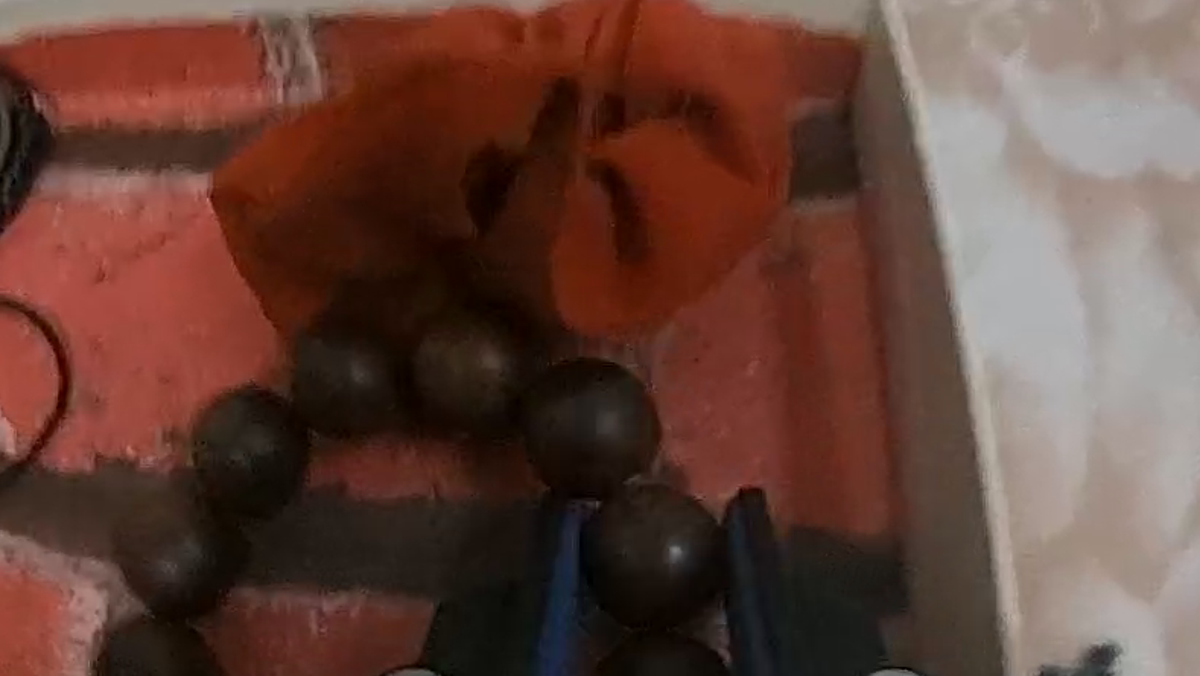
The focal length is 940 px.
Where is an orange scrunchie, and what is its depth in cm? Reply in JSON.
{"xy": [581, 162], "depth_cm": 12.1}
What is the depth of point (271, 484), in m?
0.128
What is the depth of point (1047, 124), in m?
0.188
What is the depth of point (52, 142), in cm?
18.2
